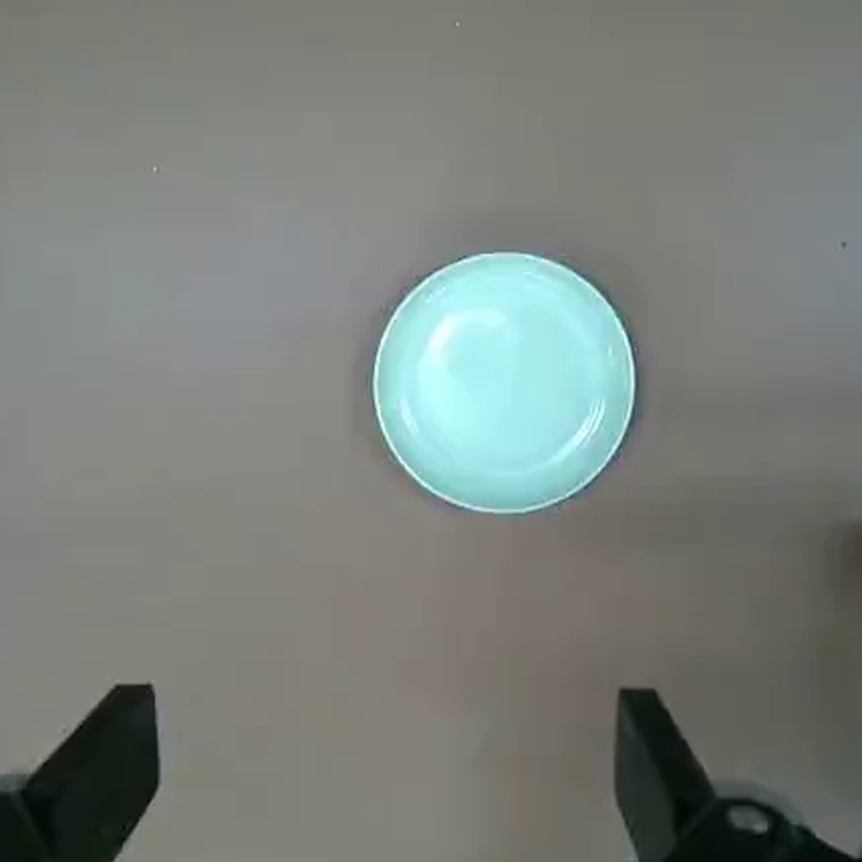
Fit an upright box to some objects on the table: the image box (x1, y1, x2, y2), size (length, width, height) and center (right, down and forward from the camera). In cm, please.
mint green plate: [373, 254, 634, 514]; [19.5, 19.4, 1.8]; [5.7, -3.6, 61.3] cm

